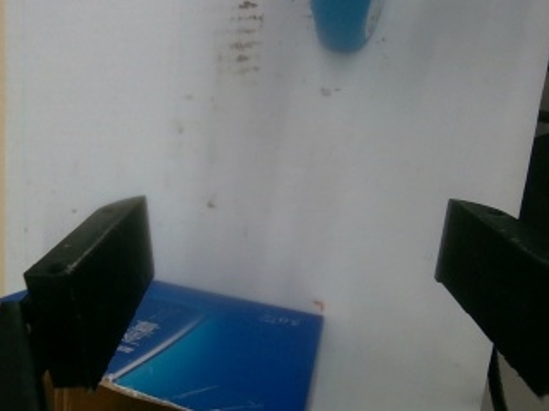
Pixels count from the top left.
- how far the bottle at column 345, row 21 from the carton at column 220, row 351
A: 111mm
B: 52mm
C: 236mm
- C
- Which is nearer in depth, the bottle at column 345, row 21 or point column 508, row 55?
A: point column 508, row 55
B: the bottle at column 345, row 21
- B
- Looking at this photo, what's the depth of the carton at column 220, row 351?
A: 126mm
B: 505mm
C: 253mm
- C
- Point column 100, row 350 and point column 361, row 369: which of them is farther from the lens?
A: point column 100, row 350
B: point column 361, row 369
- B
